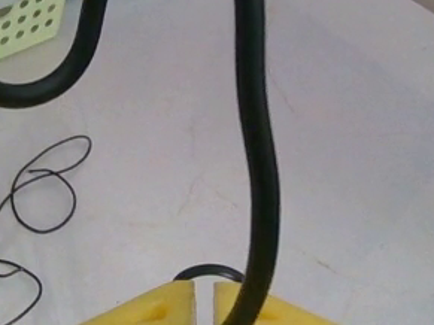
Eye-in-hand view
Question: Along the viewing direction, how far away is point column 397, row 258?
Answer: Measured from the camera, point column 397, row 258 is 45.1cm away.

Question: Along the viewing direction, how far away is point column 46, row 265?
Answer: Measured from the camera, point column 46, row 265 is 36.3cm away.

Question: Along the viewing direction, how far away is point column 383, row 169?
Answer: Measured from the camera, point column 383, row 169 is 51.0cm away.

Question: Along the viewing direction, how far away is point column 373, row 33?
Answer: Measured from the camera, point column 373, row 33 is 65.0cm away.

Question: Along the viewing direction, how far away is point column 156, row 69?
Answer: Measured from the camera, point column 156, row 69 is 50.6cm away.

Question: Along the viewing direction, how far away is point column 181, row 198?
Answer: Measured from the camera, point column 181, row 198 is 42.6cm away.

